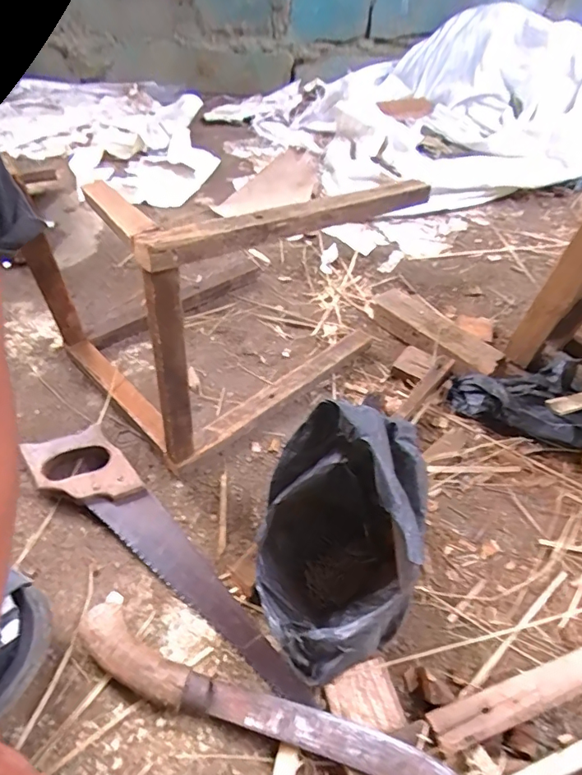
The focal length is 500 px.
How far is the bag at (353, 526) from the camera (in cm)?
45.4
